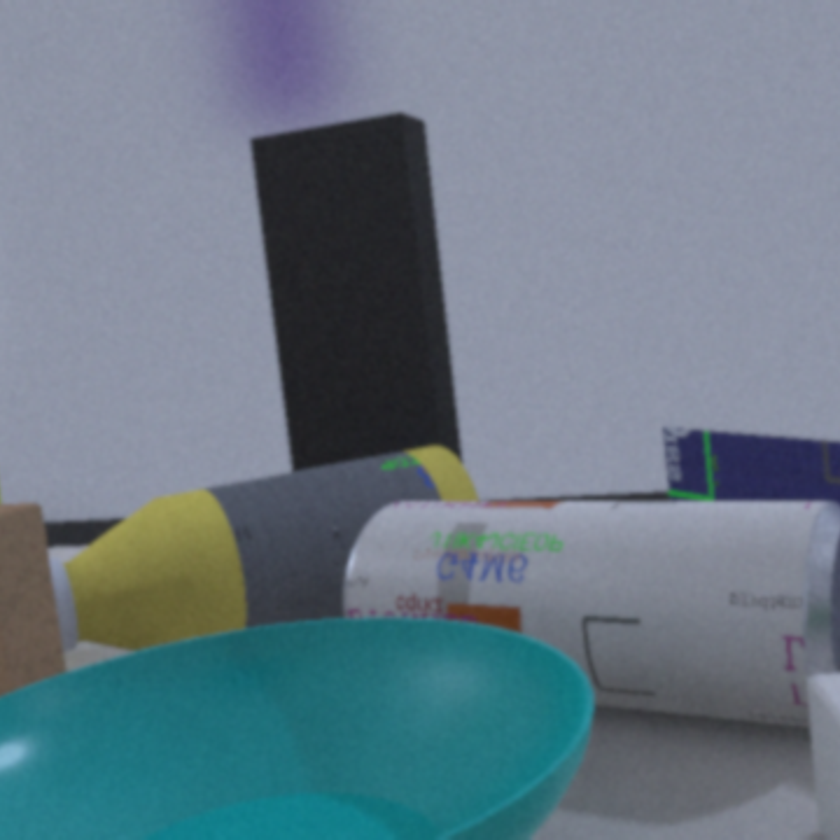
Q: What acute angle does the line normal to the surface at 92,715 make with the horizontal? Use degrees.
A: 35°
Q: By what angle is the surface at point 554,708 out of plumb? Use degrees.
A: 33°
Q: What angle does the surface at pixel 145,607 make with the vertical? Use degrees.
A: 6°
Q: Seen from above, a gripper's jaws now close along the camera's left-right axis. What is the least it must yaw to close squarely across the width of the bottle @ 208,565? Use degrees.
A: 61°
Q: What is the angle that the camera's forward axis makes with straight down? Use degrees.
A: 84°
